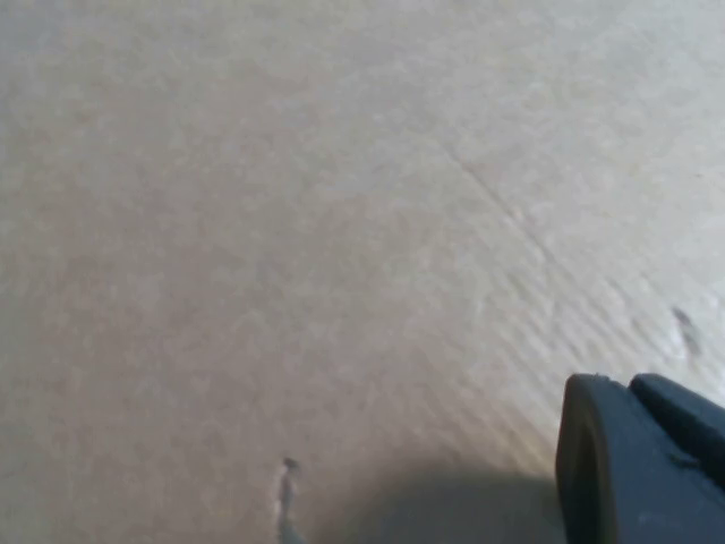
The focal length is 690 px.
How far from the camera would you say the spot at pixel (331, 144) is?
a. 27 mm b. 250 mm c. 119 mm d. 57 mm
c
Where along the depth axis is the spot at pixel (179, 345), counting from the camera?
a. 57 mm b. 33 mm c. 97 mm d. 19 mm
c
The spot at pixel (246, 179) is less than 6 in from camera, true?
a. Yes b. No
a
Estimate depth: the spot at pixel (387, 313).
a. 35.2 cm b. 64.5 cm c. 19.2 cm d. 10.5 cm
d
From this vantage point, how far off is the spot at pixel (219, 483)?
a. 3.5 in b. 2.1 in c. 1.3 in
a
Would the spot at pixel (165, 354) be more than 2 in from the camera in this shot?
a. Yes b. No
a
